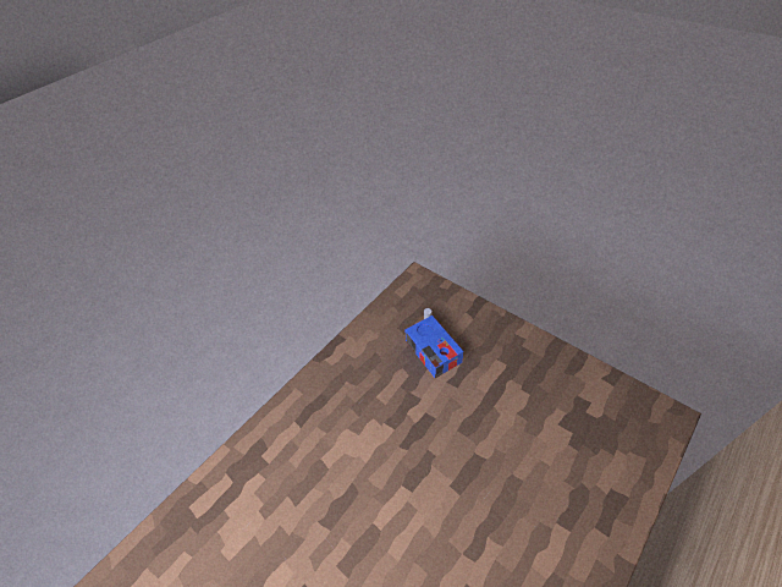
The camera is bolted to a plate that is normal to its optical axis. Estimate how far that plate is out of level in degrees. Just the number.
41

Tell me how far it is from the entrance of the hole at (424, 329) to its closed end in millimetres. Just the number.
6

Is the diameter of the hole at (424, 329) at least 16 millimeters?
Yes.

